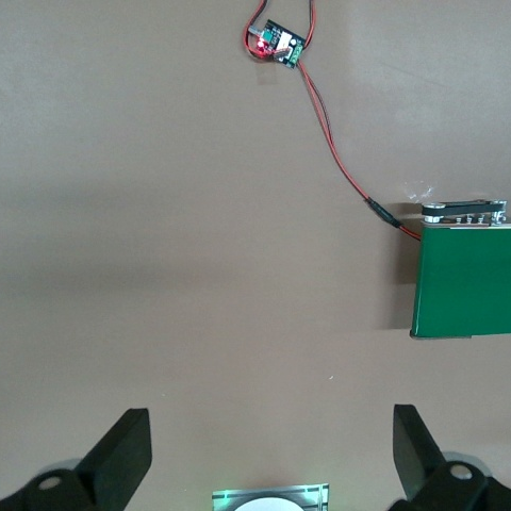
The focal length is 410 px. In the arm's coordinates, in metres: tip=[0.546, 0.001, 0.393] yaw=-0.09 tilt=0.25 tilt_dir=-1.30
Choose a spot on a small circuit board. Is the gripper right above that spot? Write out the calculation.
Small circuit board: pixel (283, 43)
Spot straight below the gripper: (264, 211)
Error right in the picture ≈ 0.030 m
Error up in the picture ≈ 0.198 m
Picture right, in the arm's axes = (cos(yaw), sin(yaw)) = (cos(-0.09), sin(-0.09)) = (0.996, -0.090)
Picture up, in the arm's axes = (-sin(yaw), cos(yaw)) = (0.090, 0.996)
Move = error right × picture right + error up × picture up = 0.030 × (0.996, -0.090) + 0.198 × (0.090, 0.996) = (0.048, 0.195) m
Target = tip + move = (0.546, 0.001) + (0.048, 0.195) = (0.594, 0.196) m
Distance to move = √(0.048² + 0.195²) = 0.201 m
Lined up (within 0.02 m)? 0.201 ≥ 0.02, so no
